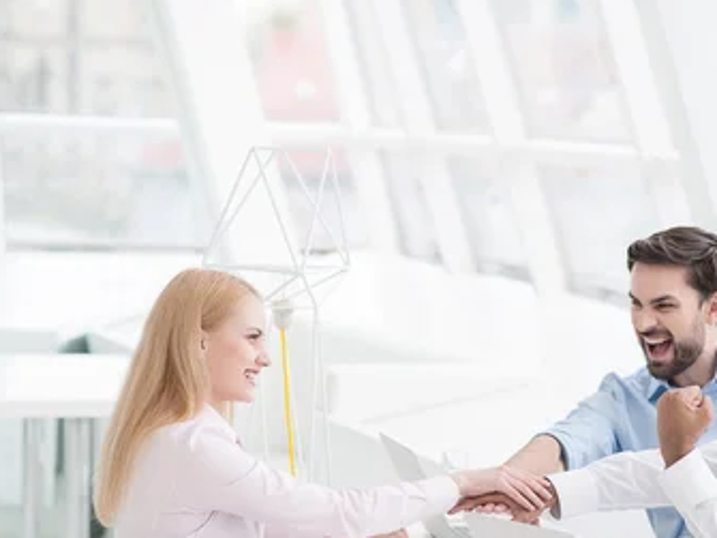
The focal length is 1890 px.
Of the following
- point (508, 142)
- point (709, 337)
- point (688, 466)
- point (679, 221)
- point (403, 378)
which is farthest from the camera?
point (508, 142)

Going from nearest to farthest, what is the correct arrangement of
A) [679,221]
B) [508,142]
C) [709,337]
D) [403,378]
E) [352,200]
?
[709,337]
[403,378]
[679,221]
[508,142]
[352,200]

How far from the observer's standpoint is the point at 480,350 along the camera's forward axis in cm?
687

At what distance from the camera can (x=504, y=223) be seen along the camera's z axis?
30.3 ft

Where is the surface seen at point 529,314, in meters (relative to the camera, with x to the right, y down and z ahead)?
(0.71, 0.19, 7.85)

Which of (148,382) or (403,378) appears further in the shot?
(403,378)

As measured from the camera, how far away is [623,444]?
3.83 m

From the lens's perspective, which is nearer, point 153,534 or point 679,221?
point 153,534

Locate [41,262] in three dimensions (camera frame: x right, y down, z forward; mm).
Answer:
(-1312, -25, 7937)

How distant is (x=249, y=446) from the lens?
595cm

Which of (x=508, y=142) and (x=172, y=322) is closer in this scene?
(x=172, y=322)

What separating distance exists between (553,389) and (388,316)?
1.75 meters

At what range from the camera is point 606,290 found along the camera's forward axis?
821cm

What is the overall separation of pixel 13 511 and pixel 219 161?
2529 mm

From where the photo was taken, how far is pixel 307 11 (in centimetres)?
1127

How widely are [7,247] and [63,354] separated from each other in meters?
0.72

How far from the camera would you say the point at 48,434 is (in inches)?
250

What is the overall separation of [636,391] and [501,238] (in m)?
5.48

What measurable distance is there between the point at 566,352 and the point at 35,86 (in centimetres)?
424

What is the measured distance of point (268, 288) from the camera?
27.5ft

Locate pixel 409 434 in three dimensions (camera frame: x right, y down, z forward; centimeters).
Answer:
(15, 48, 555)

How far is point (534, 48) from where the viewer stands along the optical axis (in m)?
8.54

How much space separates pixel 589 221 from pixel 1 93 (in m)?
2.54
